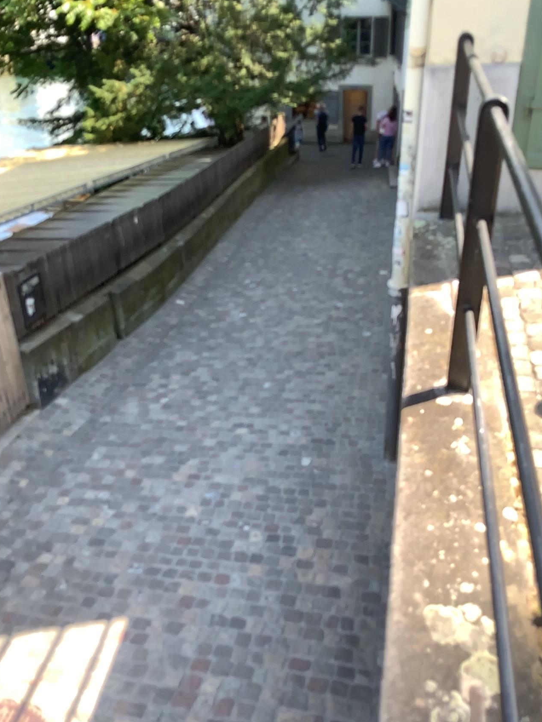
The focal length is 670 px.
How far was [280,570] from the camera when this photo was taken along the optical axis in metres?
3.93

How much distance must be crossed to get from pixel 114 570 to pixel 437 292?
2488 mm

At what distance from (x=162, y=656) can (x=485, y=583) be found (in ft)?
7.45

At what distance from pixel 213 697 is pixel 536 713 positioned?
2.13 m

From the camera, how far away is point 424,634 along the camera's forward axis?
1498 millimetres

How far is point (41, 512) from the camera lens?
4.56 metres

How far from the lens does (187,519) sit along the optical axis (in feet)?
14.5

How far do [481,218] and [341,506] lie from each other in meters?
2.87

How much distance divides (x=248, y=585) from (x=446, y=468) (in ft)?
7.18

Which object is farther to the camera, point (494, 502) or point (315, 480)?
point (315, 480)

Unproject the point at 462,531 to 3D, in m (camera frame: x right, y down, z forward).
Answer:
(0.50, 0.45, 1.75)

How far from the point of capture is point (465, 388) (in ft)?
7.64

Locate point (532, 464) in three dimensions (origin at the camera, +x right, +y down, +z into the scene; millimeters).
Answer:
(735, 291, 1866)

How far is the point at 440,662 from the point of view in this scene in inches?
56.1

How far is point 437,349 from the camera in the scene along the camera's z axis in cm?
253

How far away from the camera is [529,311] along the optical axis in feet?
9.17

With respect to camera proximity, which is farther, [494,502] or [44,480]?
[44,480]

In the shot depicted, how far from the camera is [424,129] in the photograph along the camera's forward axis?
12.3 feet

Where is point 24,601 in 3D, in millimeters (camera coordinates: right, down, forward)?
(-1376, 1350, 3771)

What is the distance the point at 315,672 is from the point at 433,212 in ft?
8.41
